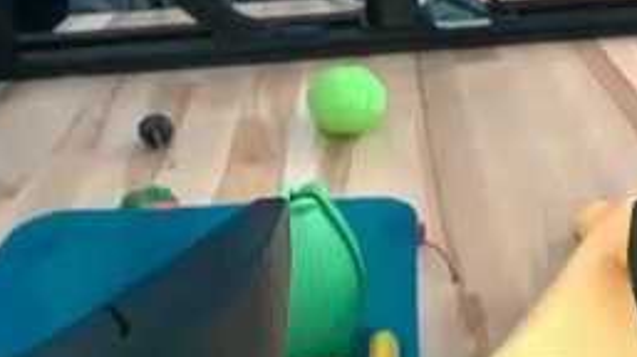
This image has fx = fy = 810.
How far off is pixel x=499, y=132 from whoever took this picture? No need to be exact. 56cm.
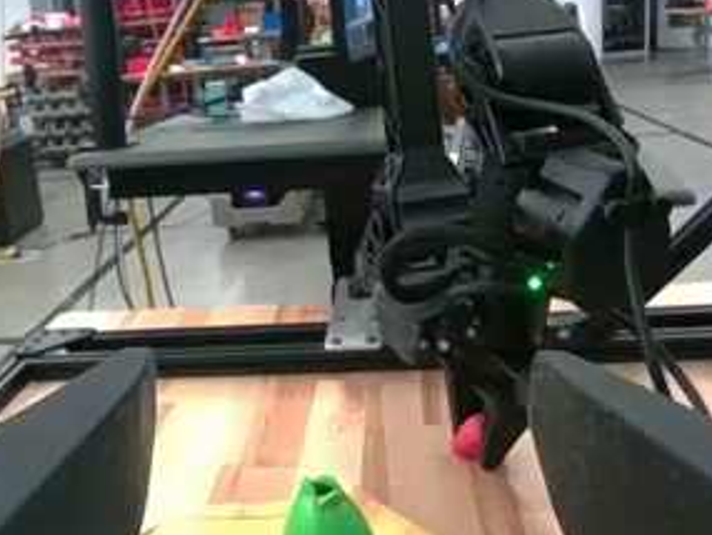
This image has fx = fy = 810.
How far off is pixel x=418, y=331 from whoever took this picture? No need to be exact. 51cm.
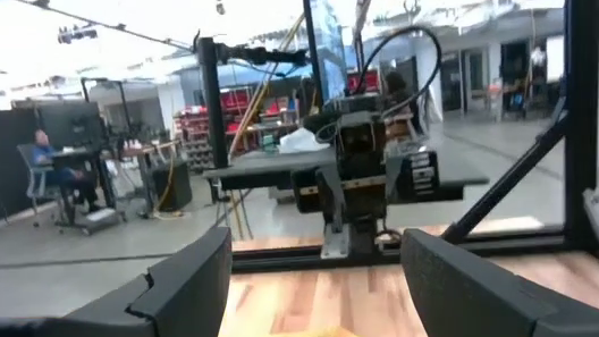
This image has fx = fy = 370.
How far off is pixel x=370, y=284 from whoever took this picture? No need to be exact. 63cm.
